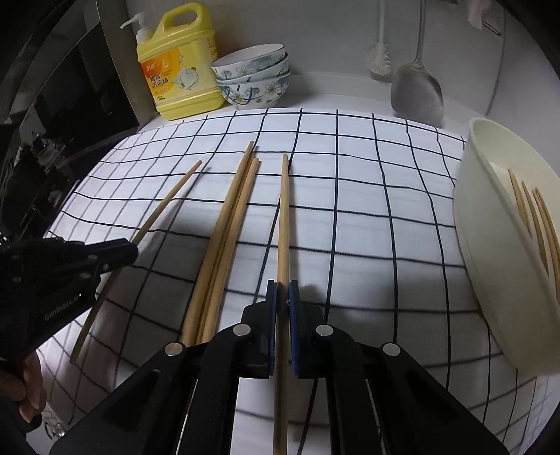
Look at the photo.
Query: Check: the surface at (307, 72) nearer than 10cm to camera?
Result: nope
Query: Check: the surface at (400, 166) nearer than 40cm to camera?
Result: yep
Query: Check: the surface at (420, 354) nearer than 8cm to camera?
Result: nope
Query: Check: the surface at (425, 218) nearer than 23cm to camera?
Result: yep
